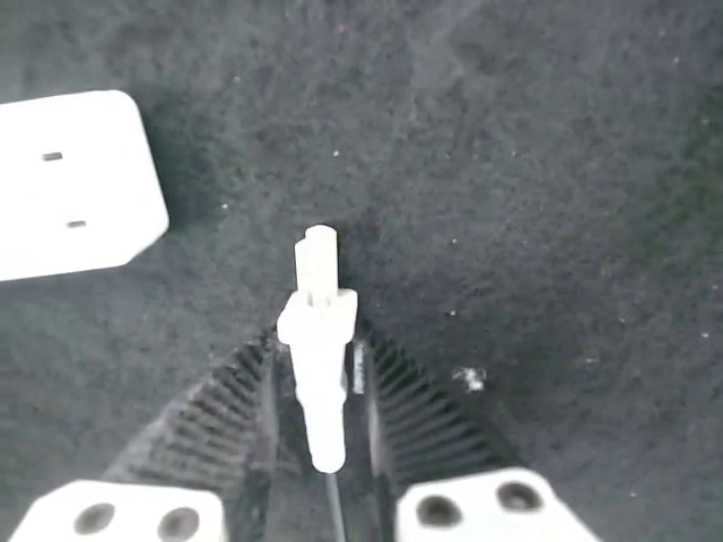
### What's the range from the camera to the white two-prong plug near (318,306)? I need it in inches. Number only.
4.3

### Estimate the camera's range to the black desk near (542,171). I need it in inches. Number only.
4.1

### Quick one: the white socket block near (69,188) nearer the lens than the spot at pixel (19,318)?
Yes

